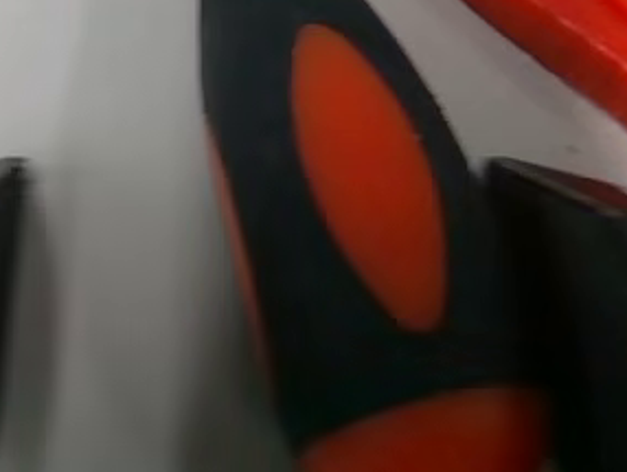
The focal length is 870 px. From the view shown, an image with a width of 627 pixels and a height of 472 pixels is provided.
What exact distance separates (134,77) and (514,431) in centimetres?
6.2

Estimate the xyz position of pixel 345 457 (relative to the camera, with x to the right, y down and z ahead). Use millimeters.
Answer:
(2, 18, 76)

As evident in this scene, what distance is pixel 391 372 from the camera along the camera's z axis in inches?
2.97

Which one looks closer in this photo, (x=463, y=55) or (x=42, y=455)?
(x=42, y=455)

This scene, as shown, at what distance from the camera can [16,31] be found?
10.9 centimetres

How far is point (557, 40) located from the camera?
0.112 metres

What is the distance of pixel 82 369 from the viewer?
0.299 feet

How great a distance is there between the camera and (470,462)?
7.7 cm

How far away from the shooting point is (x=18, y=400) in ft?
0.292

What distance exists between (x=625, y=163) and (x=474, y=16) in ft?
0.090

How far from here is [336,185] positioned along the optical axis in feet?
0.266

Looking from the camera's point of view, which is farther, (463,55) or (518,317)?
(463,55)

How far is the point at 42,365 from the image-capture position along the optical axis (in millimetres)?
91

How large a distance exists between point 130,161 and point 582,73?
57mm

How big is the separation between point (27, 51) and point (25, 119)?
0.42 inches

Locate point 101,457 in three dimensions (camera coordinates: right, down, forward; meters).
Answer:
(-0.021, 0.022, 0.088)

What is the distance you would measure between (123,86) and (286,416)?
50 millimetres

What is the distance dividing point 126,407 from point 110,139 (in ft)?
0.109

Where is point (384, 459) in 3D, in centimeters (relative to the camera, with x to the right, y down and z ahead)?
(0.6, 1.8, 7.6)

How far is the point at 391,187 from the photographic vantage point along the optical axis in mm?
81

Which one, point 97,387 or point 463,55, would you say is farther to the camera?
point 463,55
